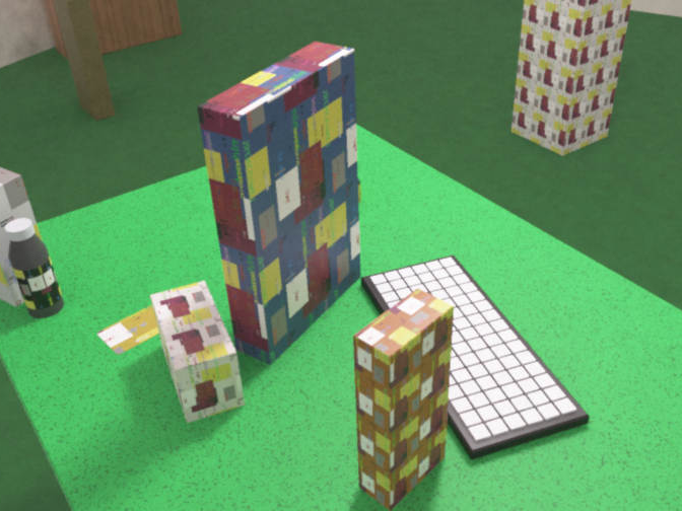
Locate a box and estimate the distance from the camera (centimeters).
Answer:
(402, 394), 61.7 centimeters

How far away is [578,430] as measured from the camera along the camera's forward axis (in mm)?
757

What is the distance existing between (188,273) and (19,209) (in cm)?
22.2

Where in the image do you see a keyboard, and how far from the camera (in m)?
(484, 362), 0.821 m

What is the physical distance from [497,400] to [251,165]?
0.342 m

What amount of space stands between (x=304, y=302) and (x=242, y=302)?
0.086 meters

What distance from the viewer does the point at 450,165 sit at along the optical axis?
8.640 ft

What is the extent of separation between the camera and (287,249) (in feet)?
2.651

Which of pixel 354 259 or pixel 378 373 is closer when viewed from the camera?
pixel 378 373

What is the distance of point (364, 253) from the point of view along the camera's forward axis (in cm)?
102.1

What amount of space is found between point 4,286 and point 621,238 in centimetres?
179.5

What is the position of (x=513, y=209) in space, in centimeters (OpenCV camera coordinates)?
(54.0, -14.5, 238.6)

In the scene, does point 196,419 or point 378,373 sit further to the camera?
point 196,419

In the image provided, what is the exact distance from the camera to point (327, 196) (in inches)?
33.29

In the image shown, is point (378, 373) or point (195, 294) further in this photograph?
point (195, 294)

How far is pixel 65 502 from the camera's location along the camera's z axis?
1.539 m

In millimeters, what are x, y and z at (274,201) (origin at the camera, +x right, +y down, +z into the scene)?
(-67, -55, 760)

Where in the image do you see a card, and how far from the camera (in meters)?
[130, 331], 0.907 meters

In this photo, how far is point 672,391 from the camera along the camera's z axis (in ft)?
2.609

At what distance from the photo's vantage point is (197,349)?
0.762 m
